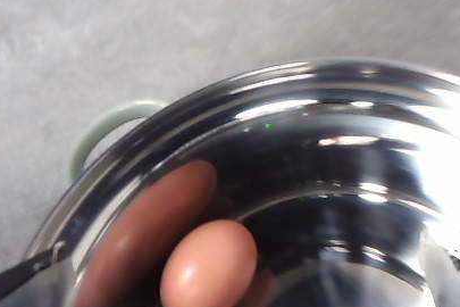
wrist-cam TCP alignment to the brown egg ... left: 0.020 m and down: 0.060 m
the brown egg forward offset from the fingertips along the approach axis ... 0.085 m
